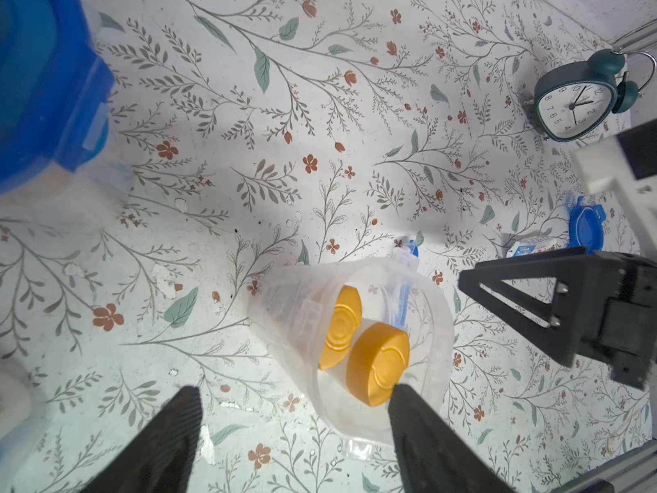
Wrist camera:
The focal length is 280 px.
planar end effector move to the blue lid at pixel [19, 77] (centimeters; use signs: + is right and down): [-8.0, -9.2]
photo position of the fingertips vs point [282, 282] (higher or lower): lower
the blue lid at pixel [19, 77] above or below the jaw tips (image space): above
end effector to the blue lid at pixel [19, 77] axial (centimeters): 2.7
